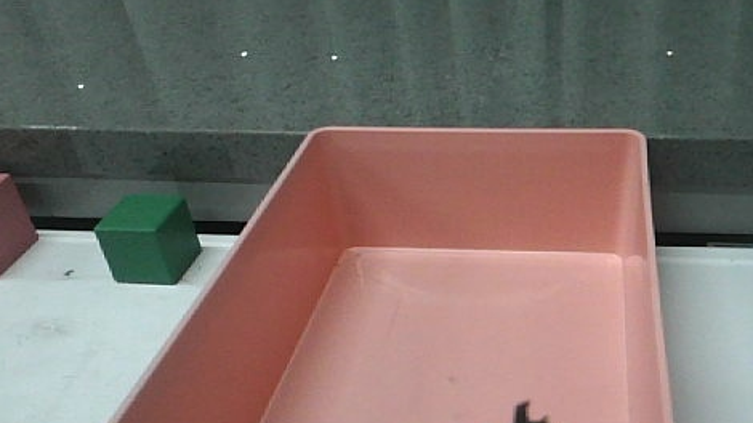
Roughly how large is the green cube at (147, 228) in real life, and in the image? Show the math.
Physical size ≈ 6.7 cm
Edge pixels: (147, 194), (147, 282)
Size in pixels = 282 − 194 = 88 px
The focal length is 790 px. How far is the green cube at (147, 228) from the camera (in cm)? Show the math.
Depth = focal length × physical size / size in pixels = 790 × 6.7 / 88 = 60.1 cm
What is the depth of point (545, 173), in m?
0.564
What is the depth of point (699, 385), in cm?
48.9
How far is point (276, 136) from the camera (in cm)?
59.7
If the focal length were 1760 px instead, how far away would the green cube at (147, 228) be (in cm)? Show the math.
Depth = focal length × physical size / size in pixels = 1760 × 6.7 / 88 = 134.0 cm
